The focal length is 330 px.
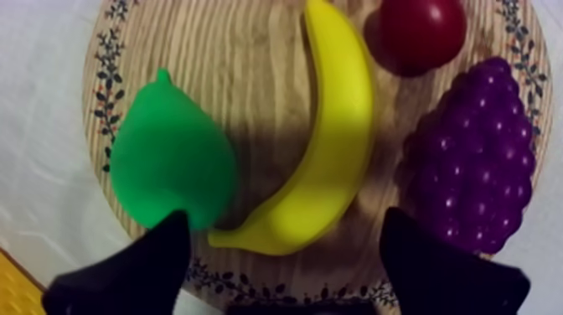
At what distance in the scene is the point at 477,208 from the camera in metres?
0.143

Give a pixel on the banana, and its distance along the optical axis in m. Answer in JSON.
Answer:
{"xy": [342, 126], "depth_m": 0.164}

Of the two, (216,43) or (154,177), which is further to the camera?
(216,43)

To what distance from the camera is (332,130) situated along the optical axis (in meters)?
0.165

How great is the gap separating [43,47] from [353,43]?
0.773ft

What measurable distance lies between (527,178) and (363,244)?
0.368 ft

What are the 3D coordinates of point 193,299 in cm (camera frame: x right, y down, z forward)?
(-6.4, 10.2, 21.6)

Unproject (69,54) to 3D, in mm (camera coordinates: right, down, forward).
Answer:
(-161, -81, 198)

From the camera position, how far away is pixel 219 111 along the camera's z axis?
0.198m

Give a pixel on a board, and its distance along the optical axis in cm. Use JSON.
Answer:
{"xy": [251, 85], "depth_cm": 19.5}

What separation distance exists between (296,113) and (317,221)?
2.61 inches

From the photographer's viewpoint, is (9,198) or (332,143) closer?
(332,143)

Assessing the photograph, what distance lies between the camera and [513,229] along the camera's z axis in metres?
0.139

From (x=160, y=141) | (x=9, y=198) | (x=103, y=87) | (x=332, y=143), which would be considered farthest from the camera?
(x=9, y=198)

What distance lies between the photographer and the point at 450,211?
153mm

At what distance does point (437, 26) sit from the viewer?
138mm

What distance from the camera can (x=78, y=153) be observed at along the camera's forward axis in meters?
0.207

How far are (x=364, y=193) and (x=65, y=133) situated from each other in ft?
0.723

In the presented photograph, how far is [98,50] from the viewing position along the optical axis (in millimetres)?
186
